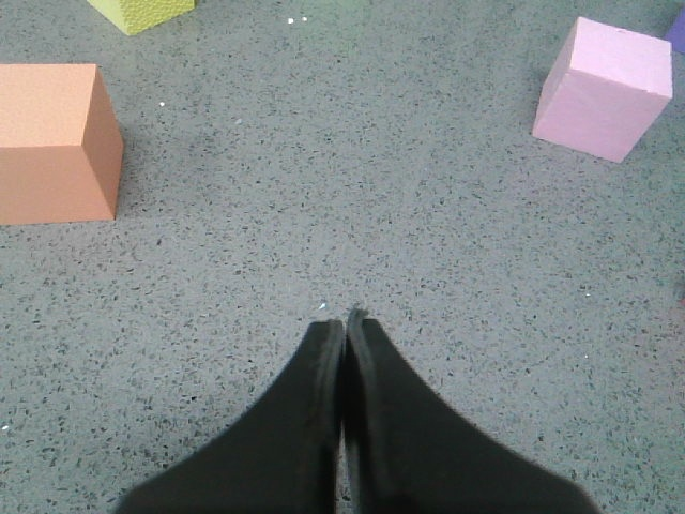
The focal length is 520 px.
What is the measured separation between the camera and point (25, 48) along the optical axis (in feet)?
1.233

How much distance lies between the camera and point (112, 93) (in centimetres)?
35.8

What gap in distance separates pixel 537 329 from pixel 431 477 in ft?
0.801

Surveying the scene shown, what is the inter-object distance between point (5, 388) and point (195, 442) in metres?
0.092

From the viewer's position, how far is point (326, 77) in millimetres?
387

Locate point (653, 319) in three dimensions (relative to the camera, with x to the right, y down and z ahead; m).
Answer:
(0.173, 0.048, 0.296)

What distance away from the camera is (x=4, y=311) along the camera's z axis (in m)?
0.264

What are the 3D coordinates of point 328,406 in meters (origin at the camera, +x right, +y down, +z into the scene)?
(-0.002, 0.028, 0.084)

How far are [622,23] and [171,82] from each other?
1.263 feet

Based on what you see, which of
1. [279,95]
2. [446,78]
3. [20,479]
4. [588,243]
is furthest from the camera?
[446,78]

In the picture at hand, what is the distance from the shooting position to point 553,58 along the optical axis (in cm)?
42.5

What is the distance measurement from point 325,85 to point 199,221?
145 mm

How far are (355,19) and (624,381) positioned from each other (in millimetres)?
325

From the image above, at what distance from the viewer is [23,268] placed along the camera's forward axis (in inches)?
10.97

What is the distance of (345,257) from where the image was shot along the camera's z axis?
0.984 ft

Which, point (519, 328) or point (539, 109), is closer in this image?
point (519, 328)

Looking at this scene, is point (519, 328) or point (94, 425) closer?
point (94, 425)

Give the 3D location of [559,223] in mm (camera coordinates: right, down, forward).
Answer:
(134, -6, 329)

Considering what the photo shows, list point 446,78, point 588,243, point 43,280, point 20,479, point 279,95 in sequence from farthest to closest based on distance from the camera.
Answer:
point 446,78, point 279,95, point 588,243, point 43,280, point 20,479

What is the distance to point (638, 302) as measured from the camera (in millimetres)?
301

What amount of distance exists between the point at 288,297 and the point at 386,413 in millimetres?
208

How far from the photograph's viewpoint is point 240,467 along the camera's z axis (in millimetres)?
63

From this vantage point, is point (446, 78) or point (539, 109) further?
point (446, 78)
